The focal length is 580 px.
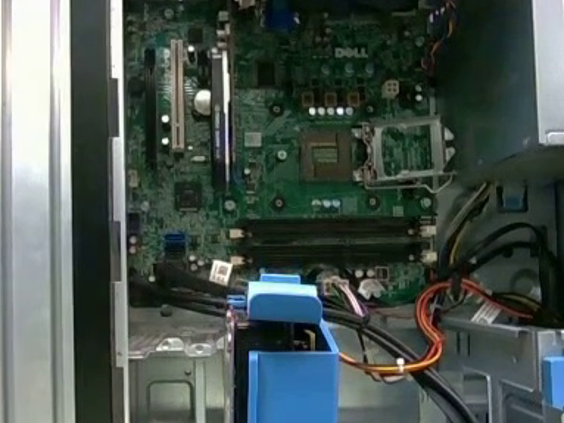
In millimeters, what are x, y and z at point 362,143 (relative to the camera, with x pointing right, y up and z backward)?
(64, 53, -477)

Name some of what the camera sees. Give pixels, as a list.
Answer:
- orange cables [438, 332]

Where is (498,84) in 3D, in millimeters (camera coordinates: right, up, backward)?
(138, 80, -392)

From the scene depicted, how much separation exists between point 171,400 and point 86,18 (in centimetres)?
28.8

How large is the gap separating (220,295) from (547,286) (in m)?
0.272

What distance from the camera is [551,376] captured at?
0.314m

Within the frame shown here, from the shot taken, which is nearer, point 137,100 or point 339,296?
point 339,296

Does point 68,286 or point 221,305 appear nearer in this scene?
point 221,305

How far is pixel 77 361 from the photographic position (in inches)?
11.16

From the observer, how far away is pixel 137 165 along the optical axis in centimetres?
45.4

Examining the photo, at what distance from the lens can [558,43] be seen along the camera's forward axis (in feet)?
1.154

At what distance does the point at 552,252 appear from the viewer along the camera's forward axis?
1.599ft

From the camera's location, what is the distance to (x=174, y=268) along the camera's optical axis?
38.9 centimetres

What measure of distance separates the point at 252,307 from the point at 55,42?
42.4 cm

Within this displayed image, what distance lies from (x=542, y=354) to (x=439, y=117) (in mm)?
203

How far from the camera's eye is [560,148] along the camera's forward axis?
35.4cm

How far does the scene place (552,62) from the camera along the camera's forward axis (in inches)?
13.78
